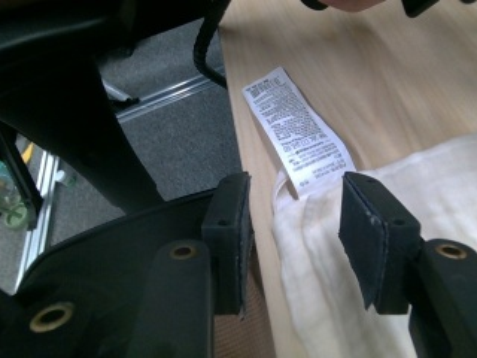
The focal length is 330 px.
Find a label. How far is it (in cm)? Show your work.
Pixel: (295, 130)
Edge pixels: (272, 143), (319, 117)
Apparent size = √((319 − 272)² + (143 − 117)²) = 54 px
Real size ≈ 2.9 cm
Depth = focal length × real size / apparent size = 330 × 2.9 / 54 = 17.7 cm
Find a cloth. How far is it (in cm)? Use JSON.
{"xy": [473, 194], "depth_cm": 13.3}
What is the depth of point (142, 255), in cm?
33.9
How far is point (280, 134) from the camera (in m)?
0.17
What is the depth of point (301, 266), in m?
0.14
